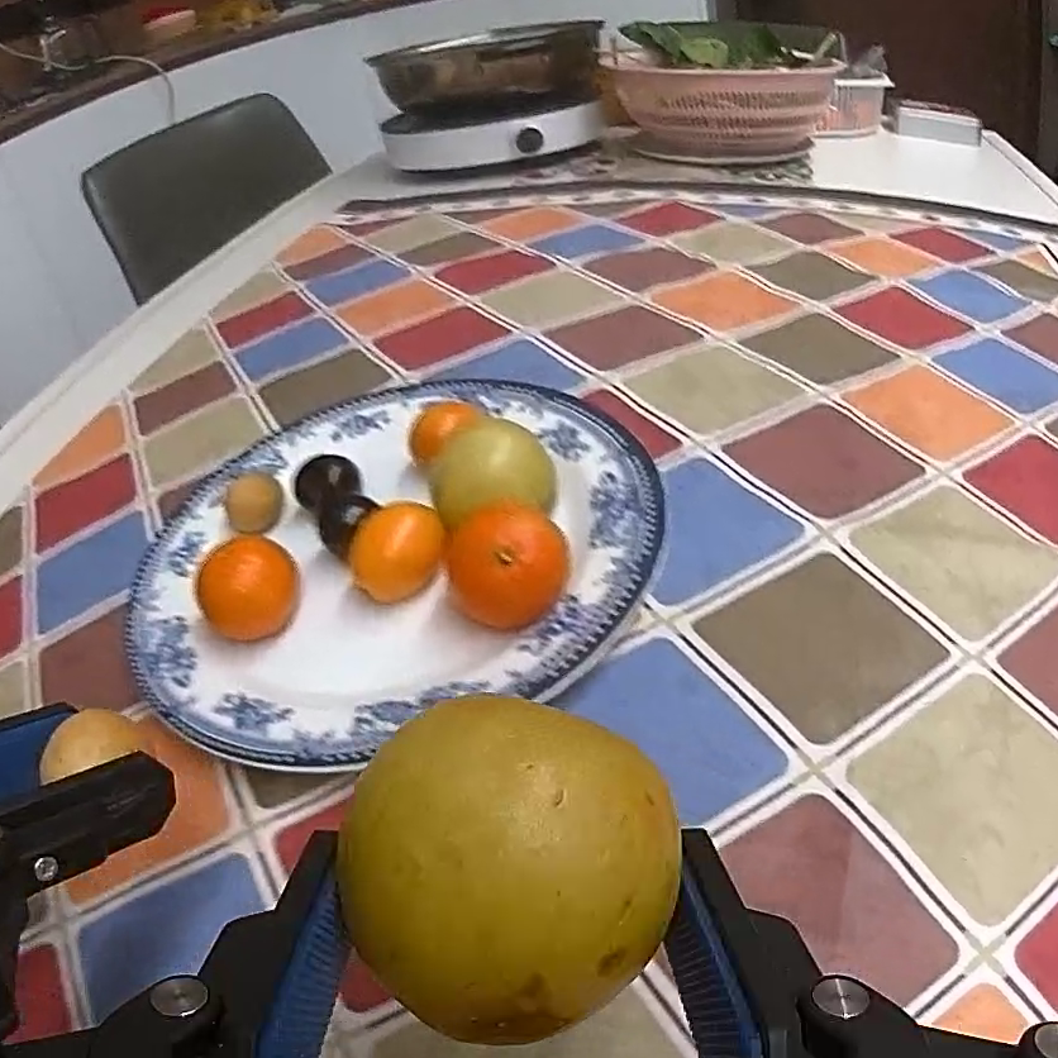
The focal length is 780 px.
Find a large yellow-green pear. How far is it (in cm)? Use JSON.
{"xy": [510, 870], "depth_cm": 9.2}
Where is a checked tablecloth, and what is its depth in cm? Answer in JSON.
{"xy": [1004, 654], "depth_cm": 22.6}
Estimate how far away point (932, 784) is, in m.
0.202
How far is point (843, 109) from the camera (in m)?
0.686
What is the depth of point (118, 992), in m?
0.196
